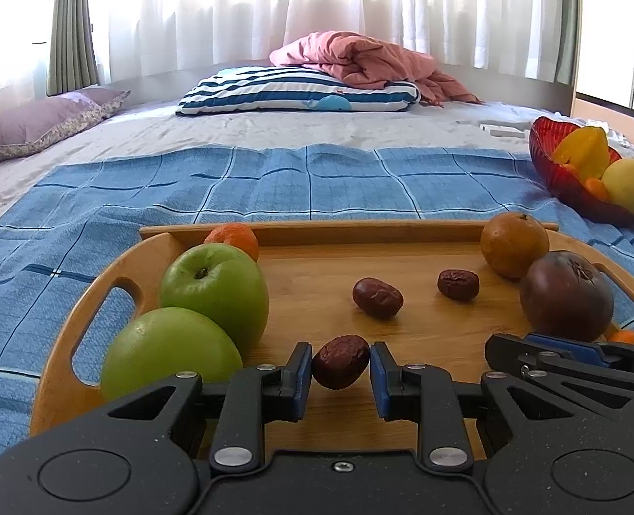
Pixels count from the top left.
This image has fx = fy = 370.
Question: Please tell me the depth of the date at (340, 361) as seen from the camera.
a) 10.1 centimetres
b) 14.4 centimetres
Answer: b

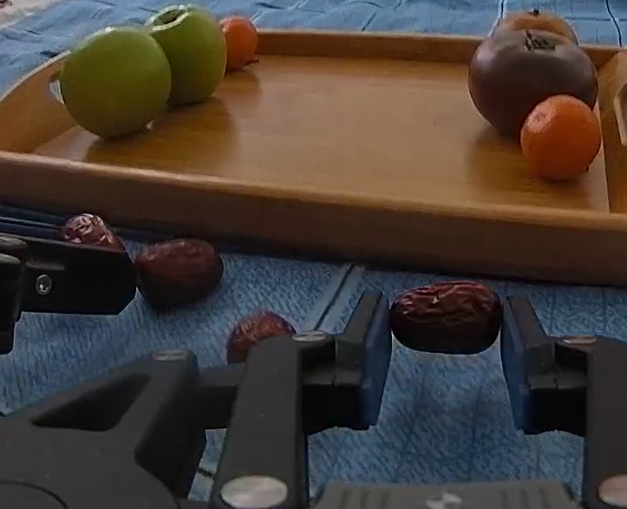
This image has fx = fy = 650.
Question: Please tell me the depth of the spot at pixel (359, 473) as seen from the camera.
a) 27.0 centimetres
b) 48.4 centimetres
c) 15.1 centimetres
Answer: c

